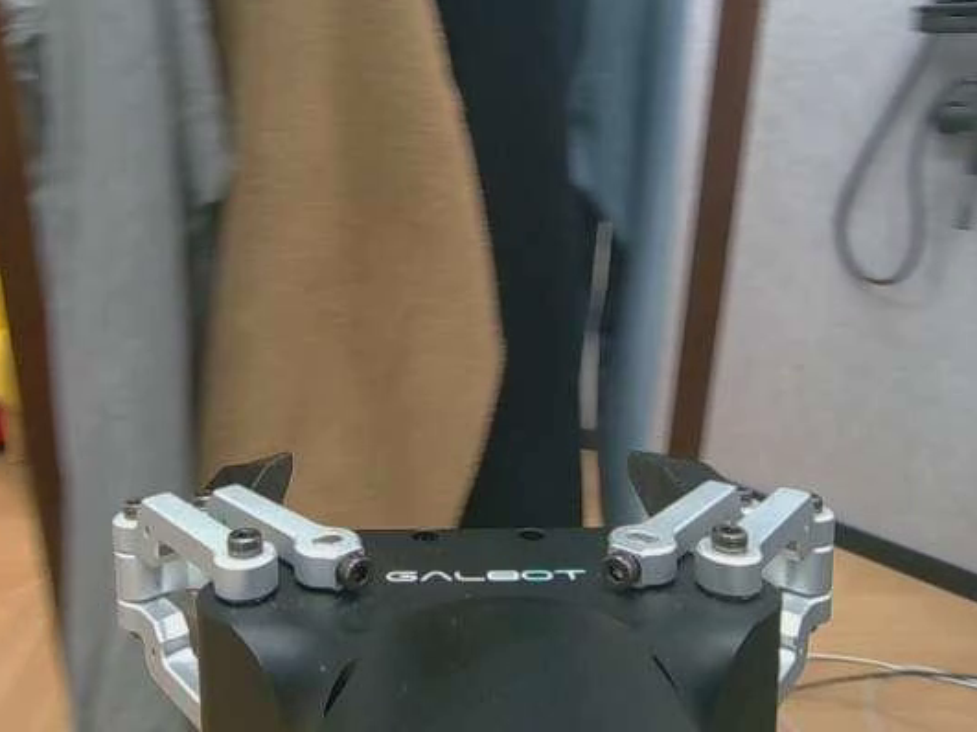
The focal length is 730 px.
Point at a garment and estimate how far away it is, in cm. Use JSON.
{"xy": [354, 355], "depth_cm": 36.2}
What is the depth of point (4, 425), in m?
1.581
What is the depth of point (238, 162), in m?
0.331
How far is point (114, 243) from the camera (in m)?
0.304
